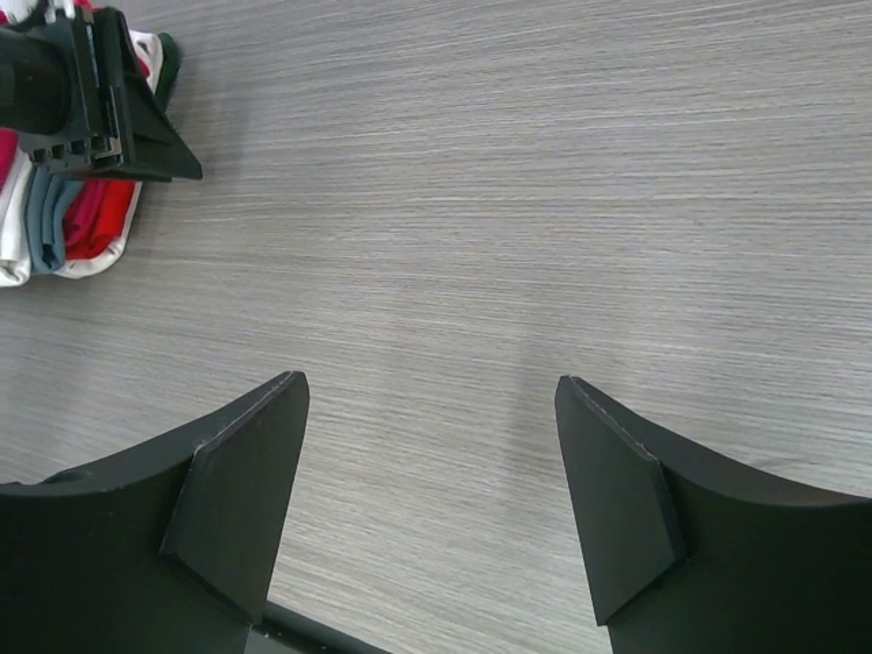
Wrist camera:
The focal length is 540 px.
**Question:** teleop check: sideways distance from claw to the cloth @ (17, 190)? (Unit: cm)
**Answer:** left: 31.7cm

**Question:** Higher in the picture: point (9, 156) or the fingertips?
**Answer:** point (9, 156)

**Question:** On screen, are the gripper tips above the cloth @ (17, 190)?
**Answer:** no

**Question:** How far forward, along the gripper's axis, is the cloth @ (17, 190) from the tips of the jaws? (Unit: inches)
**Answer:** 9.9in

